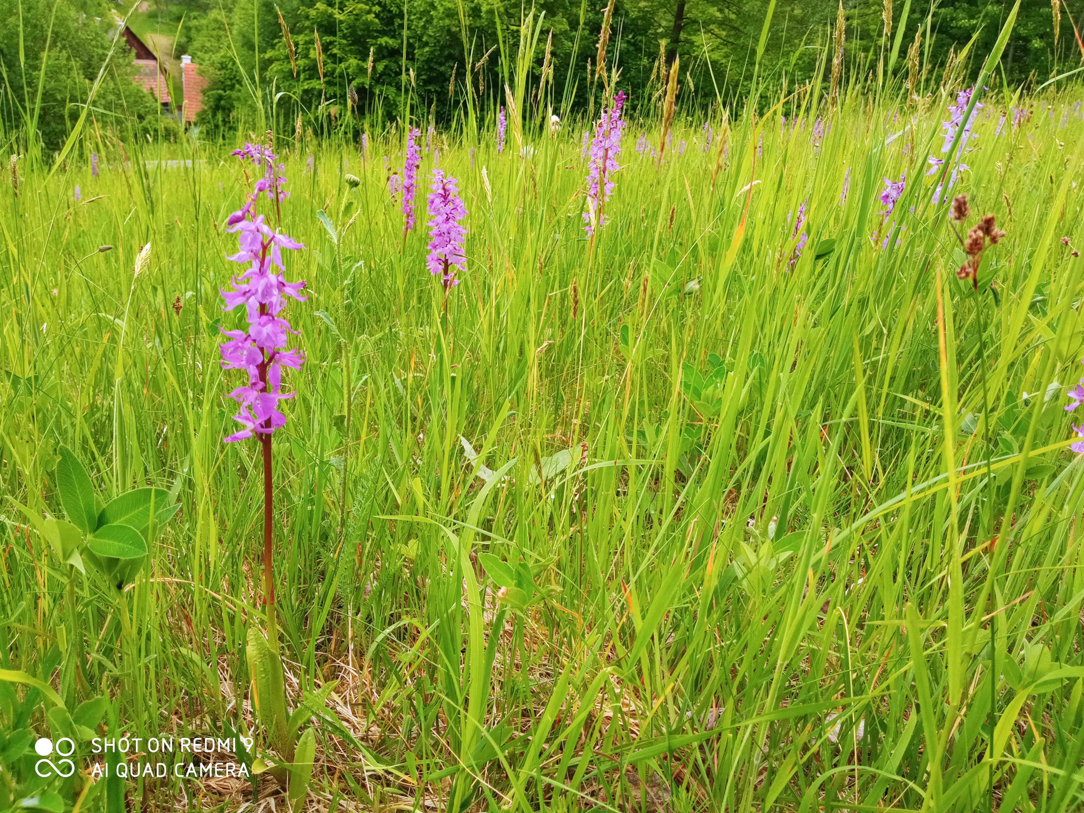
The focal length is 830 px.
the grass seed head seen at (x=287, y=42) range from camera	51 centimeters
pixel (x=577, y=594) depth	37 centimeters
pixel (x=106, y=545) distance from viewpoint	29 centimeters
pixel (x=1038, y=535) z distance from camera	37 centimeters
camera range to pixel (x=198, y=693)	33 centimeters
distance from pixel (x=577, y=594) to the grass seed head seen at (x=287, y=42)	37 centimeters
